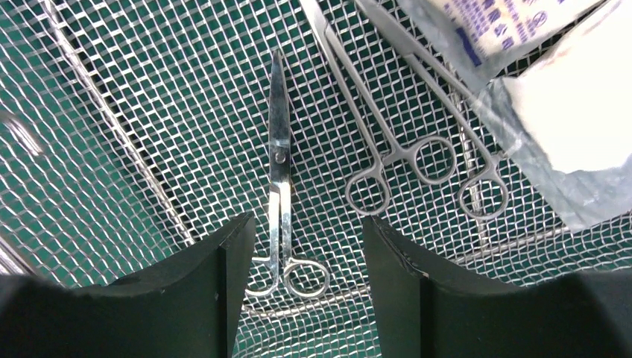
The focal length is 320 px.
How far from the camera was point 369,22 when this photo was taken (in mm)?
136

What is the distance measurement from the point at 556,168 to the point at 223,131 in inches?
6.37

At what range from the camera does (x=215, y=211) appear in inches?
6.85

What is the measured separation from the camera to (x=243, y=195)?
0.171 m

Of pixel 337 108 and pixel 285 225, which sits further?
pixel 285 225

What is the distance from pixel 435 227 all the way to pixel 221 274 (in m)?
0.127

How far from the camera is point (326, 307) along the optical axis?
20.3cm

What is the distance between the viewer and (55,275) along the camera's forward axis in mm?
122

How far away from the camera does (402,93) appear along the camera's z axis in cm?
14.9

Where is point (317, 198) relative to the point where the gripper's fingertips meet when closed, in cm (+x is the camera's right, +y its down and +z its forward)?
(0.5, -0.8, 2.2)

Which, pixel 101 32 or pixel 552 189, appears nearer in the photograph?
pixel 101 32

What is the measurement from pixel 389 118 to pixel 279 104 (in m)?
0.052

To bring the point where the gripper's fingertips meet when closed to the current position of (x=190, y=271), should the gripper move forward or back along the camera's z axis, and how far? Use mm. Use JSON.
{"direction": "back", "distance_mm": 69}

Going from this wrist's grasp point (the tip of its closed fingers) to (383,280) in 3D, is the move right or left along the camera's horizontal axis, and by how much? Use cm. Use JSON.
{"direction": "right", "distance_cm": 2.6}

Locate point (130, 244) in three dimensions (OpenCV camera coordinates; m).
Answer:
(-0.092, 0.033, 0.161)

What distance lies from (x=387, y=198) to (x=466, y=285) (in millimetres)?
99

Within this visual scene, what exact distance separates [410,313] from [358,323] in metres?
0.136

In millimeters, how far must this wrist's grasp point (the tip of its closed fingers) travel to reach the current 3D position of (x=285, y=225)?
28

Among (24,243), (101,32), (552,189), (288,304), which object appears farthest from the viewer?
(288,304)

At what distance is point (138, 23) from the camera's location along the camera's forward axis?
0.446 ft

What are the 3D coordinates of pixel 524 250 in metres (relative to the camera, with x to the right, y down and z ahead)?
(0.123, 0.042, 0.187)

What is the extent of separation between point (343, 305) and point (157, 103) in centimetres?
15.6

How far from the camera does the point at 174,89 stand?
5.84 inches

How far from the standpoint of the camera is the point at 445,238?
0.184m

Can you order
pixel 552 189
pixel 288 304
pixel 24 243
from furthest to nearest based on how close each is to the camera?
pixel 288 304 → pixel 552 189 → pixel 24 243

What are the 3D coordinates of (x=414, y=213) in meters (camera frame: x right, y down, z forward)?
(0.054, 0.019, 0.174)

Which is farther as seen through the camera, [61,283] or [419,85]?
[419,85]
